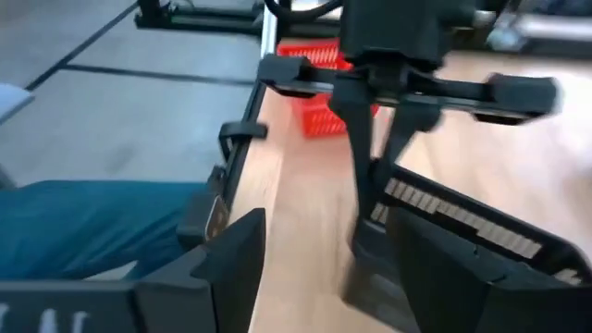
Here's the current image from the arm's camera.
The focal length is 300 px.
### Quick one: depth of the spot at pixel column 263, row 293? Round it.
I'd say 0.26 m.

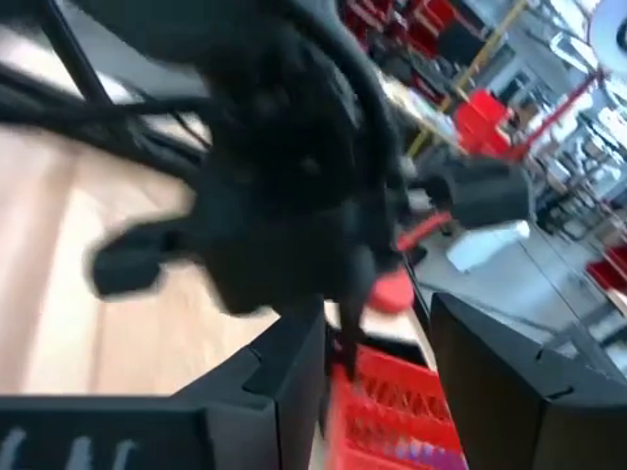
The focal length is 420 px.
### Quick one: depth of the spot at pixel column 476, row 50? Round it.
I'd say 3.75 m.

